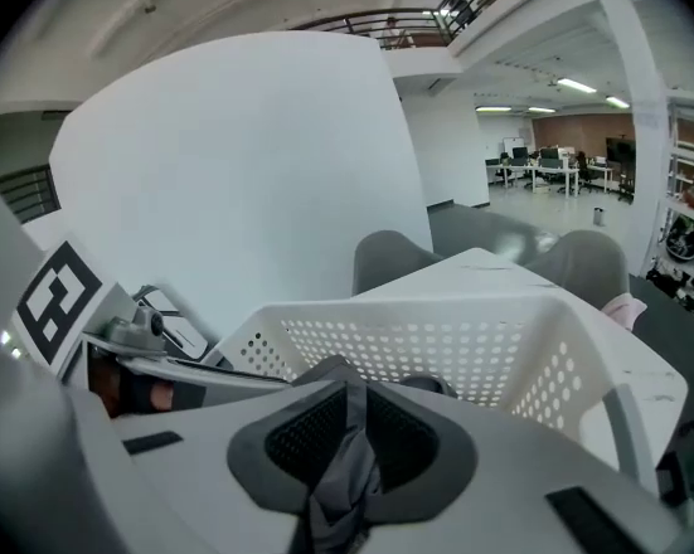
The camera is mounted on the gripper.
- Looking at this photo, would you say the spot at (x=518, y=311) is nearer to the camera than the spot at (x=388, y=165)? True or false?
- True.
- Where along the depth axis is the spot at (x=394, y=258), counting from the camera? Answer in metres. No need to be exact.
- It's 0.89 meters away.
- How far apart are the spot at (x=394, y=258) and the spot at (x=345, y=135) in real space, point to point? Answer in metres. No need to be exact.
- 0.88 meters
- So how far away from us is the spot at (x=397, y=261) in this picture? Answer in metres. No need to be exact.
- I'd say 0.89 meters.
- Check whether the spot at (x=345, y=135) lies at a greater depth than the spot at (x=456, y=145). True or false?
- False.
- Please tell me the depth of the spot at (x=407, y=173) as seen from the camera. Answer in metres. No need to be exact.
- It's roughly 1.24 meters from the lens.
- how far is the spot at (x=518, y=311) from the spot at (x=388, y=165) in real life
Answer in metres. No need to be exact.
- Around 1.35 meters, point to point.
